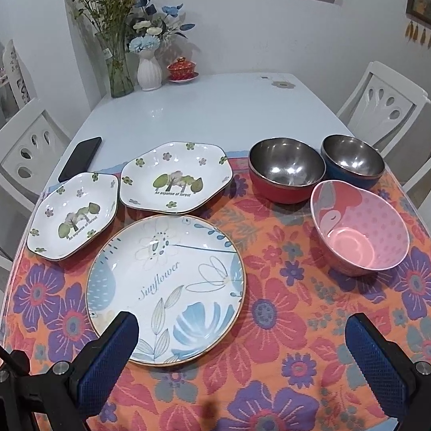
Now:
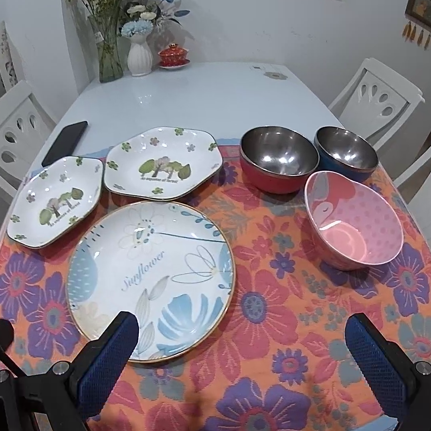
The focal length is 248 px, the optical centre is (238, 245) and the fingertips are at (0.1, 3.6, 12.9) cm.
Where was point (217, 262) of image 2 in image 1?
[229, 271]
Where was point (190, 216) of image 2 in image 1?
[202, 228]
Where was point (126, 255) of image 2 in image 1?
[143, 266]
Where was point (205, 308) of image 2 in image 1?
[218, 315]
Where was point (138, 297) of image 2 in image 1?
[155, 306]
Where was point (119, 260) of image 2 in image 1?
[136, 271]
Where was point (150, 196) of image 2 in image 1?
[164, 210]
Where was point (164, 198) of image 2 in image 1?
[178, 211]
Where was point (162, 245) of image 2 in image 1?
[177, 256]
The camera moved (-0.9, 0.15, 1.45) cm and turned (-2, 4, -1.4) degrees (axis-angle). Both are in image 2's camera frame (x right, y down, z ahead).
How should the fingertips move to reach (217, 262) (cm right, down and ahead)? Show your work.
Same point in image 1: (229, 271)
Lens distortion: small
Corrected for the turn = (229, 271) rotated by (2, -4, 1.4) degrees = (211, 262)
Parallax in x = 211 - 217 = -6 px, too small to triangulate
Depth by eye ≈ 28.8 cm
Right of the camera = (x - centre x) * depth / focal length = (217 - 238) * 28.8 / 248 = -2.4 cm
Down from the camera = (y - centre y) * depth / focal length = (262 - 245) * 28.8 / 248 = 2.0 cm
From the fingertips = (right, down, depth) - fingertips = (-2.4, 2.0, 28.8) - (0.1, 3.6, 12.9) = (-2.5, -1.6, 15.9) cm
Between the fingers? no
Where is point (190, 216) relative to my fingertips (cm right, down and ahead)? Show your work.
Same point in image 1: (202, 228)
Lens distortion: small
Corrected for the turn = (202, 228) rotated by (2, -4, 1.4) degrees = (185, 218)
Parallax in x = 185 - 190 = -5 px, too small to triangulate
Depth by eye ≈ 30.8 cm
Right of the camera = (x - centre x) * depth / focal length = (190 - 238) * 30.8 / 248 = -6.0 cm
Down from the camera = (y - centre y) * depth / focal length = (216 - 245) * 30.8 / 248 = -3.6 cm
From the fingertips = (right, down, depth) - fingertips = (-6.0, -3.6, 30.8) - (0.1, 3.6, 12.9) = (-6.1, -7.2, 17.9) cm
Between the fingers? no
